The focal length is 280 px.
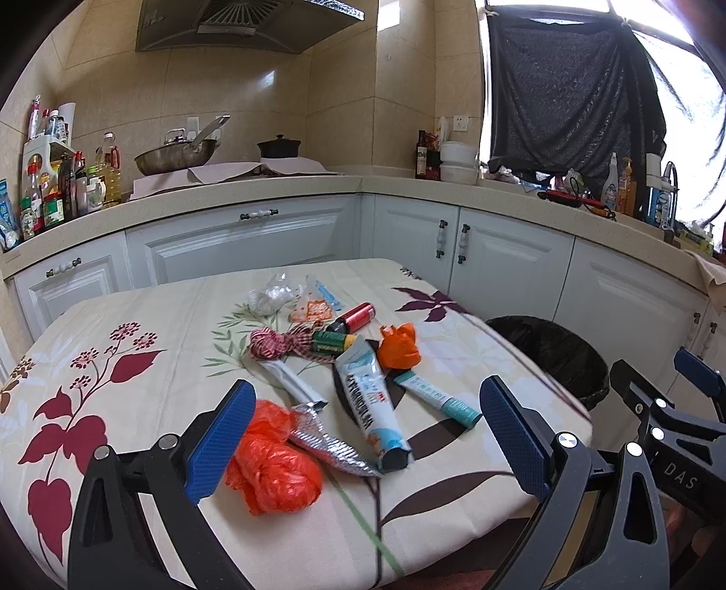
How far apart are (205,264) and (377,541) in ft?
2.508

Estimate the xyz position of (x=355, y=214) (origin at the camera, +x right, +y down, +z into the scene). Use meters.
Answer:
(-0.042, -0.336, 1.002)

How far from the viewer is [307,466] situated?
0.140 m

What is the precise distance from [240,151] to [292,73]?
1.747 ft

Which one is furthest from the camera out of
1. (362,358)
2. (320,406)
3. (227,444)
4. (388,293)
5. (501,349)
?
(388,293)

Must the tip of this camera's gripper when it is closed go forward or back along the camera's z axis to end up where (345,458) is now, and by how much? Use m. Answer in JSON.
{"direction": "forward", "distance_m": 0.036}

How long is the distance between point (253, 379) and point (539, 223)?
0.677m

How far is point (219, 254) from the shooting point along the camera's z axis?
2.295ft

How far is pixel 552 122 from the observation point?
2.780 feet

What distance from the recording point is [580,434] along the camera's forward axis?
0.595 feet

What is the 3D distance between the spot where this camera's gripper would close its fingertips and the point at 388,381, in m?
0.136

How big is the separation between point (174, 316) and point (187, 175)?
59.3cm

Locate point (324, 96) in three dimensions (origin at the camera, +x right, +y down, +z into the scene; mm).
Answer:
(-213, -1042, 1096)

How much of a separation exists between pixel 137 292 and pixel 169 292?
0.332ft

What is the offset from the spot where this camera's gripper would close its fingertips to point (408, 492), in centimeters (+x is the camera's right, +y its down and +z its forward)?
(2.8, 9.1, 2.4)

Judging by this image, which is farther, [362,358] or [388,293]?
[388,293]

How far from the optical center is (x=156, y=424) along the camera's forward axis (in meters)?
0.176

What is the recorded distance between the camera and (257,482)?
12.0 centimetres

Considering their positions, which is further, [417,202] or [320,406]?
[417,202]

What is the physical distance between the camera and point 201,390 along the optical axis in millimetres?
224

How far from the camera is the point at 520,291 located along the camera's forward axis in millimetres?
678

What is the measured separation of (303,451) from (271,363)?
10.5cm

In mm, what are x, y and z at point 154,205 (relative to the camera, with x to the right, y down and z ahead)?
(-521, -243, 504)

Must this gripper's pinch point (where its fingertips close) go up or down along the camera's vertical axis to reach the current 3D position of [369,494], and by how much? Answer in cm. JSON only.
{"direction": "down", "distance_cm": 9.1}

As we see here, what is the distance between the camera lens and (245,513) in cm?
12.8

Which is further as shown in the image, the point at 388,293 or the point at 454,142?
the point at 454,142

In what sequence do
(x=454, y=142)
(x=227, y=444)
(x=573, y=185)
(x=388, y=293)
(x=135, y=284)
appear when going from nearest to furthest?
1. (x=227, y=444)
2. (x=388, y=293)
3. (x=135, y=284)
4. (x=573, y=185)
5. (x=454, y=142)
